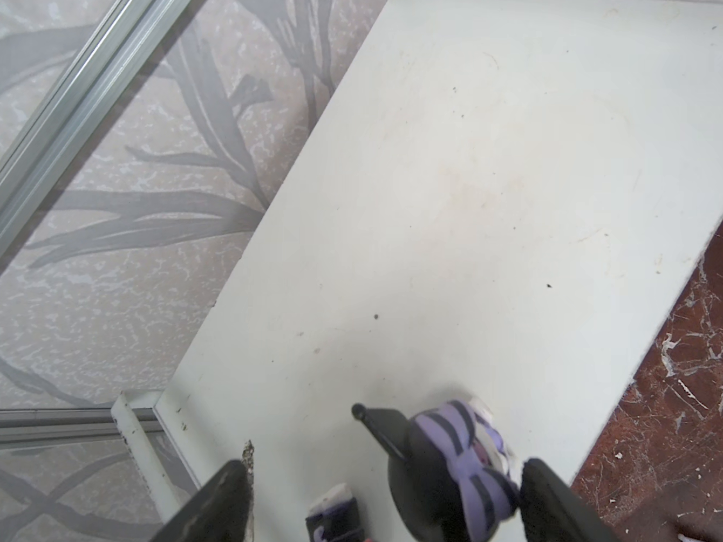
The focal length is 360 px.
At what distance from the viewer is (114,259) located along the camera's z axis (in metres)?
0.446

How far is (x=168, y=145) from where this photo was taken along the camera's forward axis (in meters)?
0.396

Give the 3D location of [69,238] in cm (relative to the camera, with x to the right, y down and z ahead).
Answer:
(-30.5, -3.2, 40.3)

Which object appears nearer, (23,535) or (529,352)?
(529,352)

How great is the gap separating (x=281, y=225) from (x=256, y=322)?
54 mm

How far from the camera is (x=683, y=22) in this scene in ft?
0.442

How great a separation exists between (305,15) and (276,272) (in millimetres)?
305

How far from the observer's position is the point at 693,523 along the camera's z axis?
0.323m

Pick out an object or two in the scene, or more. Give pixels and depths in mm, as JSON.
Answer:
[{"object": "shelf", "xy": [485, 175], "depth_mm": 161}, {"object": "black-and-purple figurine", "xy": [457, 472], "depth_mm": 88}]

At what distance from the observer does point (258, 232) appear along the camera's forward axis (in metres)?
0.228

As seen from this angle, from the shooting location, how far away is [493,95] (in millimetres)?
170

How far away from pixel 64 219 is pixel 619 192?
1.556ft

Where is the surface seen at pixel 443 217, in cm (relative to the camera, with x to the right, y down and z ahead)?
(3.8, -2.3, 16.6)

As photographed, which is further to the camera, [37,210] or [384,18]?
[37,210]

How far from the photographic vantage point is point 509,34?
6.85 inches

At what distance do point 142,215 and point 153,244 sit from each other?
41mm

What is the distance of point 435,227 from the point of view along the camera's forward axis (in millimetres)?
167
